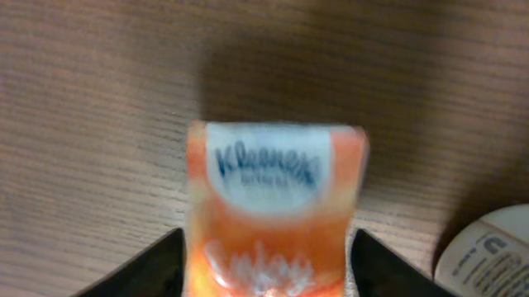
Q1. Guess how far the soft flushable wipes pack is from the lens. A rough figure will do.
A1. About 3 inches.

